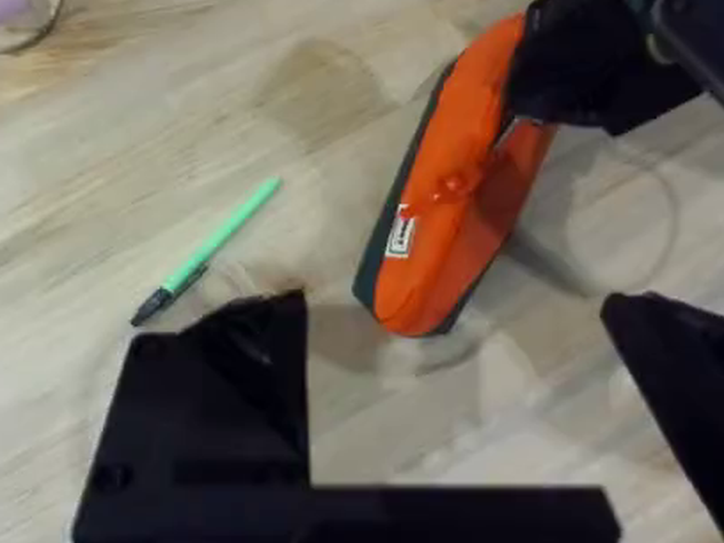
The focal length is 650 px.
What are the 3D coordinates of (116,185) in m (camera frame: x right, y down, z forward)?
(-0.178, -0.062, 0.454)

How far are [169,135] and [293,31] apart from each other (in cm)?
12.7

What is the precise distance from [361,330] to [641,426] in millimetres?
218

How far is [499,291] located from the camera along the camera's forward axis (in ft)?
1.608

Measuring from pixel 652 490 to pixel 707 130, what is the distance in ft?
0.929

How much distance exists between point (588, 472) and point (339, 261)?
23.4 centimetres

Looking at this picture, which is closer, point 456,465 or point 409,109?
point 456,465

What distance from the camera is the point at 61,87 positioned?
0.458m

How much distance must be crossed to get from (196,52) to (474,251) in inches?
10.09

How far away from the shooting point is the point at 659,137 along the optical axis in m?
0.530

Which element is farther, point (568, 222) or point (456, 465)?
point (568, 222)

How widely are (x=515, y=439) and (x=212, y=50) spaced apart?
0.364m

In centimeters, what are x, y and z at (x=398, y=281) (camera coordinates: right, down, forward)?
(2.3, 0.6, 42.1)

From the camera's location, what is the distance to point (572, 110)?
368 millimetres

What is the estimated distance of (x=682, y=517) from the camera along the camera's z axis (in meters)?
0.489

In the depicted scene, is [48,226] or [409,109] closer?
[48,226]

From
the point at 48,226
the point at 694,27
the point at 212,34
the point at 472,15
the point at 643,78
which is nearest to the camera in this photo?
the point at 694,27

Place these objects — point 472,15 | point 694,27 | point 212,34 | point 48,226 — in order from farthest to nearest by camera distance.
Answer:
1. point 472,15
2. point 212,34
3. point 48,226
4. point 694,27

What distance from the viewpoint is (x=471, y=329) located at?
0.483m

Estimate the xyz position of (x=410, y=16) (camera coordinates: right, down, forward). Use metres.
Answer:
(0.038, -0.201, 0.511)

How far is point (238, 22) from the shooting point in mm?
487

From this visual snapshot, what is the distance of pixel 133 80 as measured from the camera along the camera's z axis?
467 millimetres

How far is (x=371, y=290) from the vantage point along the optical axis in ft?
1.475
